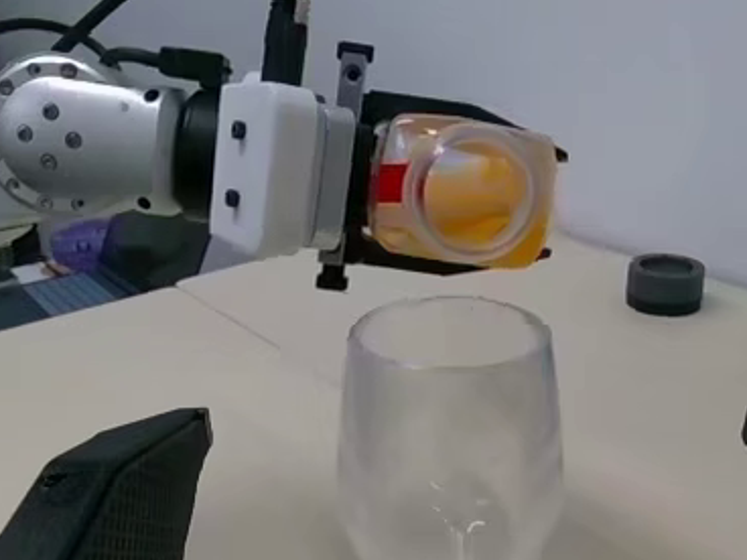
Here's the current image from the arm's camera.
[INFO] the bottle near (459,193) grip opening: 57mm.
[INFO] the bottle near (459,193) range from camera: 247mm.
